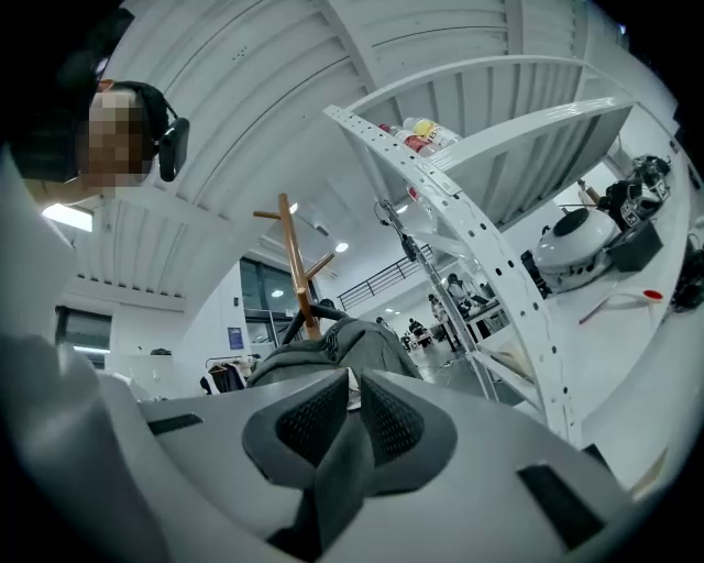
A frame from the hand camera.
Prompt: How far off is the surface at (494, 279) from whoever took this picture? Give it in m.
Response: The surface at (494, 279) sits 0.168 m from the camera.

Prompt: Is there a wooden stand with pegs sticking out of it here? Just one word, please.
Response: Yes

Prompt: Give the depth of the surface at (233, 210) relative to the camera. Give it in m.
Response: The distance from the camera to the surface at (233, 210) comes out to 1.435 m.

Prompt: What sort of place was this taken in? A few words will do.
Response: A large indoor workspace

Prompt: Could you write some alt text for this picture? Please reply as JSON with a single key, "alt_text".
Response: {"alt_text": "Fisheye view past a dark gripper toward a white metal shelving unit, a wooden coat stand and a bright open room with people in the background."}

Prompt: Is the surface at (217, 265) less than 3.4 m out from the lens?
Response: Yes.

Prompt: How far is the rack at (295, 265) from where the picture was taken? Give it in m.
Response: The rack at (295, 265) appears at a camera distance of 0.389 m.

